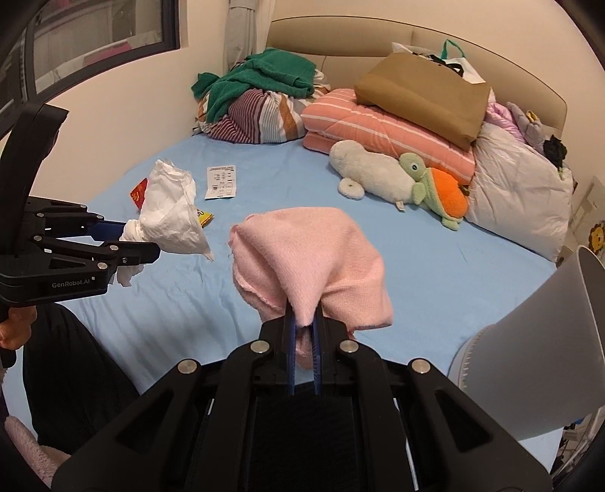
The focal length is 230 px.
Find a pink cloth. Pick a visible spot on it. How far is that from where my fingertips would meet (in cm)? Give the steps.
Where the fingertips would meet: at (304, 308), depth: about 12.9 cm
Pink cloth: at (303, 257), depth: about 10.9 cm
Ahead = object depth - fingertip depth = 10.9 - 12.9 = -2.0 cm
Right of the fingertips: about -0.1 cm
Down from the fingertips: about -3.0 cm
Distance = sqrt(ahead^2 + right^2 + down^2) = sqrt((-2.0)^2 + (-0.1)^2 + (-3.0)^2) = 3.6 cm
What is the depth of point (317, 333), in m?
0.09
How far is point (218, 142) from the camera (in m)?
0.91
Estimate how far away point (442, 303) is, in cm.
39.6
